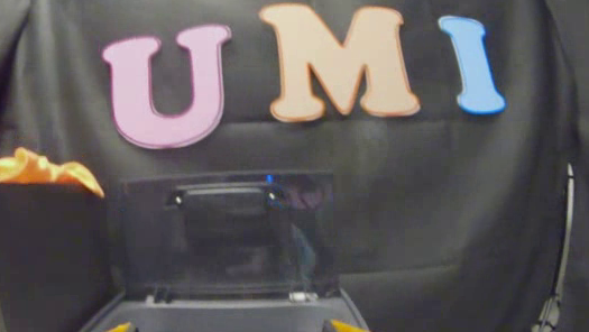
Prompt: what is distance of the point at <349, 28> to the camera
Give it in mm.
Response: 760 millimetres, roughly.

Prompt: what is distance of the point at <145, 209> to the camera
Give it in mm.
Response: 553 millimetres, roughly.

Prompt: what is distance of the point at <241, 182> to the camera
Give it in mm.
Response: 560 millimetres, roughly.

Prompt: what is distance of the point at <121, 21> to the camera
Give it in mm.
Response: 752 millimetres, roughly.

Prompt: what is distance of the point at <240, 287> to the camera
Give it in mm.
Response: 559 millimetres, roughly.

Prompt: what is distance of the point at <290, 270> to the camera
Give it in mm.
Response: 564 millimetres, roughly.

